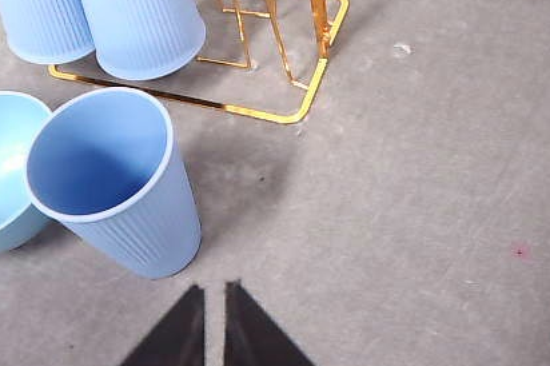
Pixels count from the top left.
**Would the ribbed blue cup sit on the left once the photo is rotated through 180 degrees?
1: no
2: yes**
1

**Taking x to grow rightward, would the offset dx = x_centre - x_object for the ribbed blue cup be negative or positive?
1: negative
2: positive**
2

